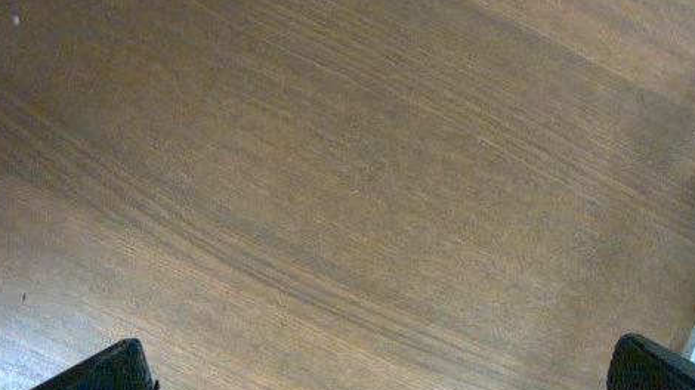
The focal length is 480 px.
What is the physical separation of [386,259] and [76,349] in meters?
0.23

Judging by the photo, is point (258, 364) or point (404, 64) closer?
point (258, 364)

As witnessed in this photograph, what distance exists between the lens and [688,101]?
368 mm

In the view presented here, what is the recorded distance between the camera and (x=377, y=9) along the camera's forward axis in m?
0.38

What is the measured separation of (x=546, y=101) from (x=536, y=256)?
0.402 feet

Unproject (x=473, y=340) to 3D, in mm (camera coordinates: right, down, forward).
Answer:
(94, 108, 348)

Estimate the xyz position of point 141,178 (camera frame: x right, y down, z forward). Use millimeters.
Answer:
(-149, -12, 361)

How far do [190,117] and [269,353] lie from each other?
183mm

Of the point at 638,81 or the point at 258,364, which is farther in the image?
the point at 638,81

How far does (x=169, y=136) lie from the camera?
0.36m

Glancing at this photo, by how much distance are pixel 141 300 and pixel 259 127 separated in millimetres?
149

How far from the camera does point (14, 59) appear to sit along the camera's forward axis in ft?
1.22

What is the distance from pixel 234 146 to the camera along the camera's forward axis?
1.194ft

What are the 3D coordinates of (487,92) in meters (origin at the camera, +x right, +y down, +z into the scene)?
(0.110, -0.081, 0.369)

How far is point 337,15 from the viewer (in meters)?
0.38

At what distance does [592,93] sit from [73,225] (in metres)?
0.40

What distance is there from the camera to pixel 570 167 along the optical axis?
1.188 ft

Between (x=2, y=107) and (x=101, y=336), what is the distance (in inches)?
7.15

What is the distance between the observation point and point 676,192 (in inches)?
14.16

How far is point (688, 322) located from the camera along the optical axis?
0.35 meters

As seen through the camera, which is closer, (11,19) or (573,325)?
(573,325)
